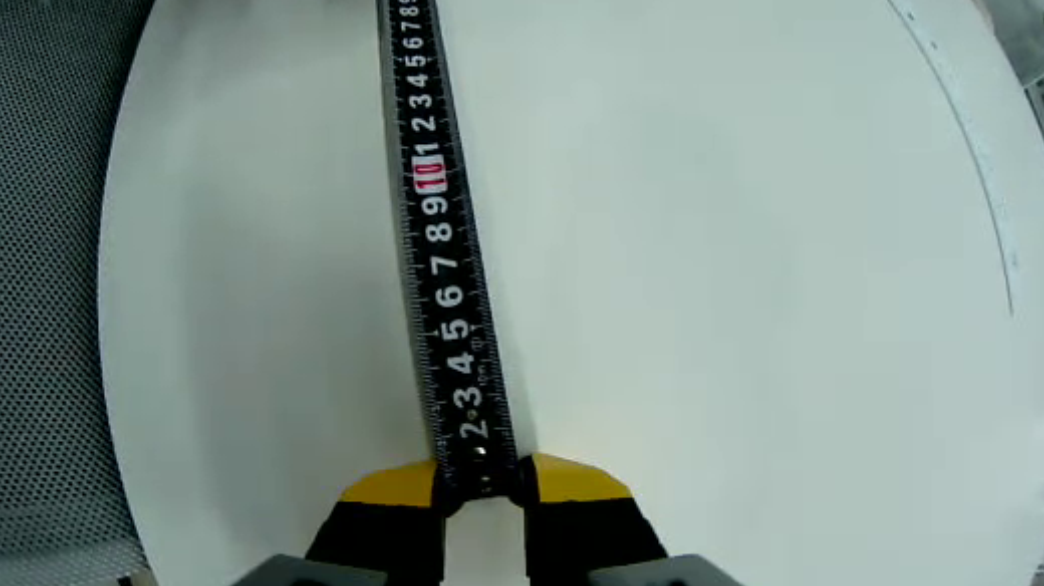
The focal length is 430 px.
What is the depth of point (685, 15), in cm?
16.5
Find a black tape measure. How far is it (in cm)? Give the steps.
Location: (444, 279)
Edge pixels: (401, 235), (472, 222)
Apparent size = sqrt((472 - 401)^2 + (235 - 222)^2) = 72 px
Physical size: about 2.2 cm
Depth = focal length * physical size / apparent size = 430 * 2.2 / 72 = 13.1 cm
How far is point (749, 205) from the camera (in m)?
0.144
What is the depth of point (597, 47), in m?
0.159
